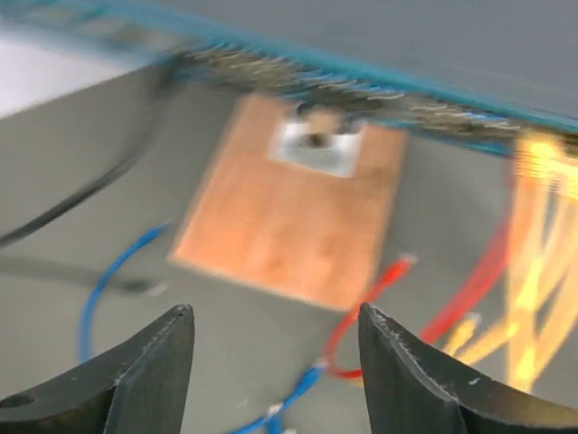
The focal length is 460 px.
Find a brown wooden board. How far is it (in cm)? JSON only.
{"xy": [290, 230], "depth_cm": 54.0}
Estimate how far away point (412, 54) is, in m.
0.262
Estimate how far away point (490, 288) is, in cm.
54.4
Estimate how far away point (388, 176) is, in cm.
58.9
